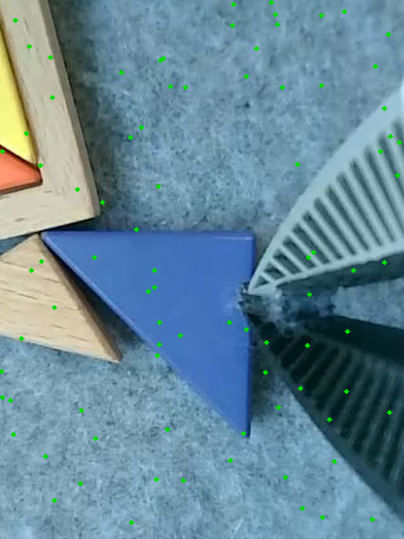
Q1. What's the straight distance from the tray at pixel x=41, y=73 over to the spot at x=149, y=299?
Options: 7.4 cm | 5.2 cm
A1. 5.2 cm

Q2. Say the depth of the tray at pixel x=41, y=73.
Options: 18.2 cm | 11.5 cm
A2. 11.5 cm

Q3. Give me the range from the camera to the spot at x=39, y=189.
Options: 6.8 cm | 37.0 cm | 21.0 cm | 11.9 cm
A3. 11.9 cm

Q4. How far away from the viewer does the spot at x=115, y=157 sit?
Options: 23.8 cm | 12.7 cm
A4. 12.7 cm

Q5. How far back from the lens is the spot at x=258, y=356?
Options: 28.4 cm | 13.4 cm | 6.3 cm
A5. 13.4 cm

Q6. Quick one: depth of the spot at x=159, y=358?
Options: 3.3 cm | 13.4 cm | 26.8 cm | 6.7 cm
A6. 13.4 cm

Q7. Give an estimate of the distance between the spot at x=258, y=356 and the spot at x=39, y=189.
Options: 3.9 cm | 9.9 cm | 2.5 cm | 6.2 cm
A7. 6.2 cm

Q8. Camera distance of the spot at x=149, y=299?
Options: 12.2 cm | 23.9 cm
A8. 12.2 cm

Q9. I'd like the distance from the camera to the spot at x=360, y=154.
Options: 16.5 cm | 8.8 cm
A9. 8.8 cm

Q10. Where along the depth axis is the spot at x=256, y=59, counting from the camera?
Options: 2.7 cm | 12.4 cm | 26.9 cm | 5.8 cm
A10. 12.4 cm

